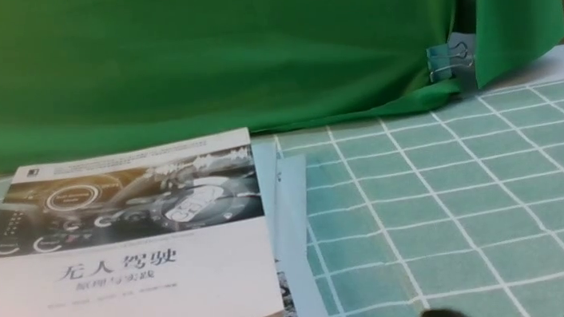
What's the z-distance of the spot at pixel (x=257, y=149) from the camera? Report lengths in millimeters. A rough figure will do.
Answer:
550
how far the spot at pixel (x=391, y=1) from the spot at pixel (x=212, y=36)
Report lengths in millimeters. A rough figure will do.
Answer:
158
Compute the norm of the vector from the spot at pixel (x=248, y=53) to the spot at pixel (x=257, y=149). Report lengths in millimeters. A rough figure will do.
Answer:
127
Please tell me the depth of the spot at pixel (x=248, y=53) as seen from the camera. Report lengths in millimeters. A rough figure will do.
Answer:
643
